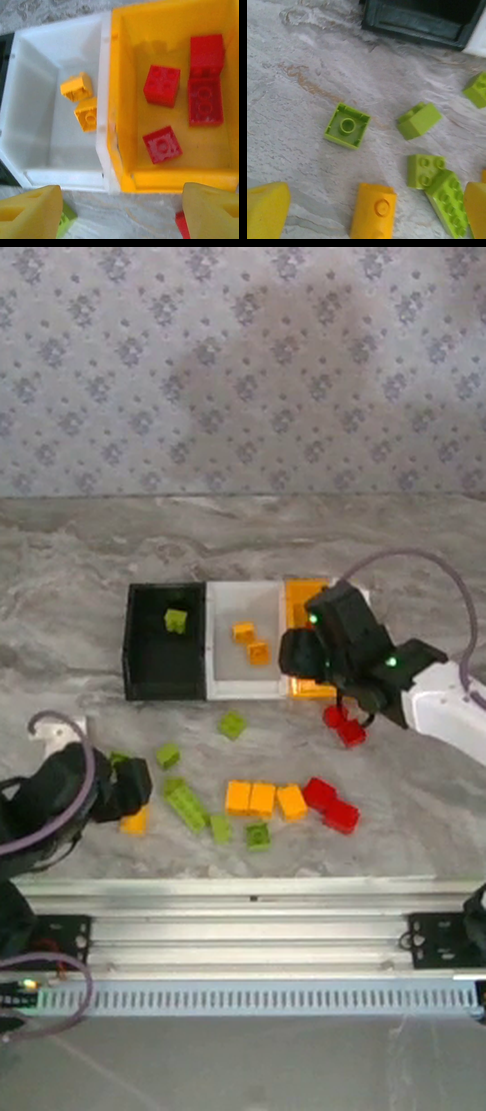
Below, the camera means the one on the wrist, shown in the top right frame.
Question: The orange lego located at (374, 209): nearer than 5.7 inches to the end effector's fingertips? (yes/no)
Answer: yes

